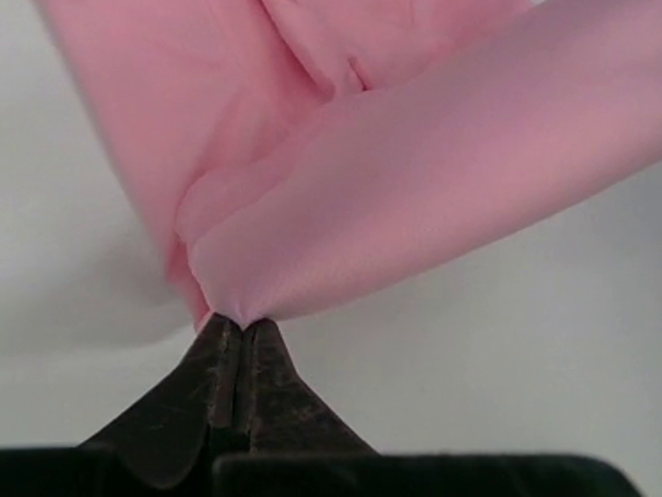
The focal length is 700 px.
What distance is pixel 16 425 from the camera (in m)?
0.267

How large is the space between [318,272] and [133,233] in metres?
0.168

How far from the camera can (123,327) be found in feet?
0.949

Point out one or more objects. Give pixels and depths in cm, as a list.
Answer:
- pink t-shirt (149,13): 30.7 cm

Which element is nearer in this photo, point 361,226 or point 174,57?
point 361,226

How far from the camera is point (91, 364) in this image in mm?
282

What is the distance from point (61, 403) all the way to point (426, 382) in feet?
0.581

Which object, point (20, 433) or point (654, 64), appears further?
point (20, 433)

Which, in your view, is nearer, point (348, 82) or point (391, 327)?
point (348, 82)

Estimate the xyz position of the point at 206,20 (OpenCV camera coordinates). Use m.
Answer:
(-0.058, -0.105, 0.317)

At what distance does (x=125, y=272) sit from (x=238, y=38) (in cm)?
12.1

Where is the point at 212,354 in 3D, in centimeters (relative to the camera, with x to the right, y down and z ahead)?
(-2.0, 1.8, 11.5)

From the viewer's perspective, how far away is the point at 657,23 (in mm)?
207

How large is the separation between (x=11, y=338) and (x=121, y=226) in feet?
0.210

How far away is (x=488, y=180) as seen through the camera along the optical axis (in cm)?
17.2

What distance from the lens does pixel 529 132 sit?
0.585 feet

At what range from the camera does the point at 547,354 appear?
394 millimetres

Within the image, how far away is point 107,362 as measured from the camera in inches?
11.24
